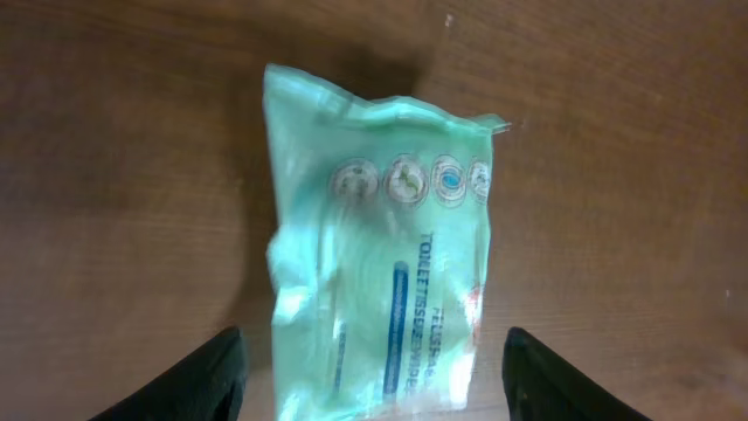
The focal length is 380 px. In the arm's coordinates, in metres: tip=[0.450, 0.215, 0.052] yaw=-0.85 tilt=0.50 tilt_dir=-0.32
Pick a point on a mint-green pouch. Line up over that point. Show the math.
Mint-green pouch: at (378, 252)
Where the gripper would land: (339, 312)
Error right in the picture ≈ 0.012 m
Error up in the picture ≈ 0.018 m
Picture right, in the arm's axes = (cos(yaw), sin(yaw)) = (cos(-0.85), sin(-0.85)) = (0.660, -0.751)
Picture up, in the arm's axes = (-sin(yaw), cos(yaw)) = (0.751, 0.660)
Move = error right * picture right + error up * picture up = 0.012 * (0.660, -0.751) + 0.018 * (0.751, 0.660) = (0.021, 0.003) m
Target = tip + move = (0.450, 0.215) + (0.021, 0.003) = (0.471, 0.218) m
Length of the move = sqrt(0.021^2 + 0.003^2) = 0.021 m
Lined up to begin with (within 0.02 m)? 0.021 >= 0.02, so no
